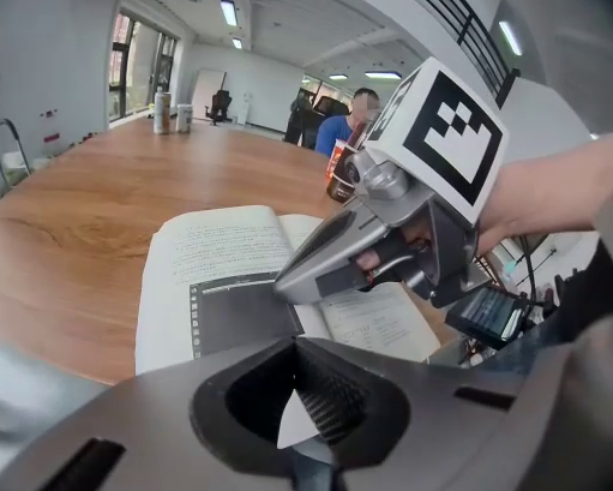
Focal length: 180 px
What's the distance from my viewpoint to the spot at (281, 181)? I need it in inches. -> 18.1
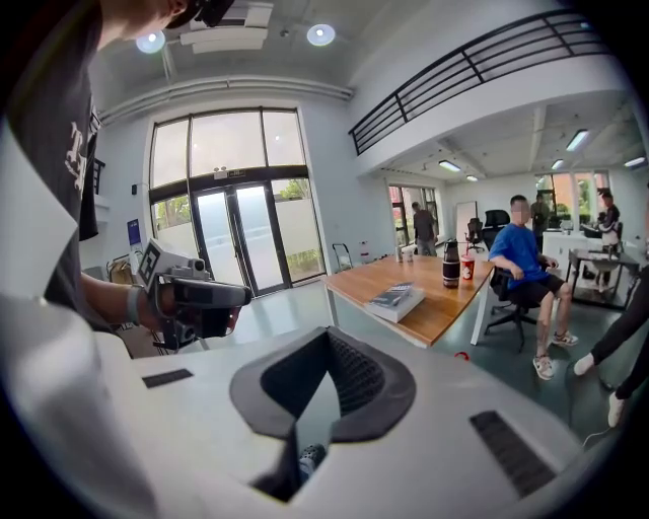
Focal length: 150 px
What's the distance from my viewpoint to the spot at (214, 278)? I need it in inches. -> 106.8
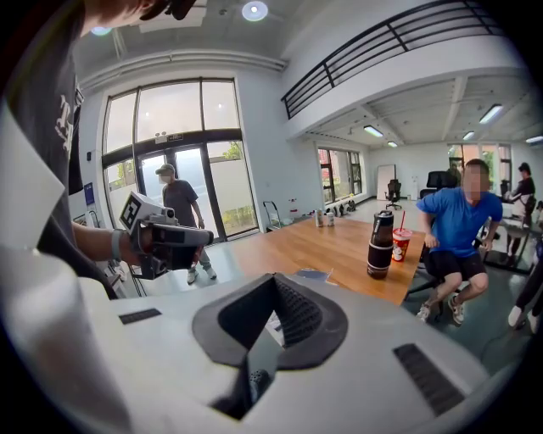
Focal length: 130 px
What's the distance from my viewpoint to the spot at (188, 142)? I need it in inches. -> 94.8
